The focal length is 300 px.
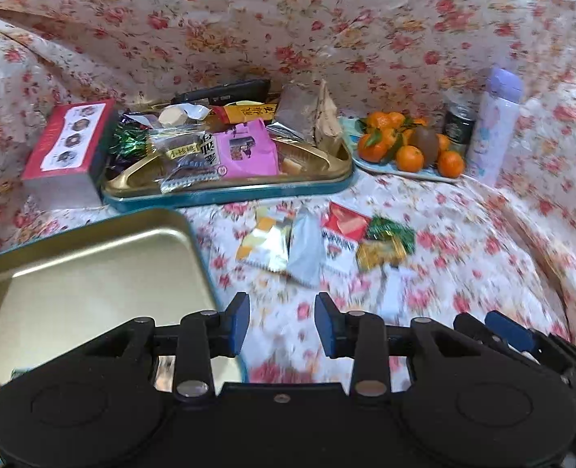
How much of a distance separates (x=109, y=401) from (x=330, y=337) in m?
0.075

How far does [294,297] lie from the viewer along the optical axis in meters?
0.274

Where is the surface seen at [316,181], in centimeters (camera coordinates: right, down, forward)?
(3.2, -6.0, 33.9)

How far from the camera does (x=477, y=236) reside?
34.4cm

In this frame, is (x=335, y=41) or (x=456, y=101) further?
(x=456, y=101)

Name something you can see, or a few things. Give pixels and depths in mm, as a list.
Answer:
- full tin [240, 186]: 320 mm
- floral cloth [462, 224]: 347 mm
- yellow-and-white packet [262, 244]: 291 mm
- red-and-white packet [343, 232]: 310 mm
- grey sachet [306, 253]: 278 mm

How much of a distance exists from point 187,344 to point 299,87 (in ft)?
1.398

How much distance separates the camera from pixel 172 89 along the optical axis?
1.321 feet

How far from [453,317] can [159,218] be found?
0.319 meters

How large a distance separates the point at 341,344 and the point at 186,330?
0.052 meters

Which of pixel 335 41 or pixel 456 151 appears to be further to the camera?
pixel 456 151

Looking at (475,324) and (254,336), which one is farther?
(254,336)

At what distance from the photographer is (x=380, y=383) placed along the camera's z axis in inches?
2.43

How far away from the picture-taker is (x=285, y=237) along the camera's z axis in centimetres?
29.1

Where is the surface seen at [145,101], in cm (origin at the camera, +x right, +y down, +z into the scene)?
(-22.0, -20.5, 39.8)

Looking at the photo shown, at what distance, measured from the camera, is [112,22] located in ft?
0.854

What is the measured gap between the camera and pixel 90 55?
0.982 ft

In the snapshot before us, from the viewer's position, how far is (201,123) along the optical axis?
0.347 meters
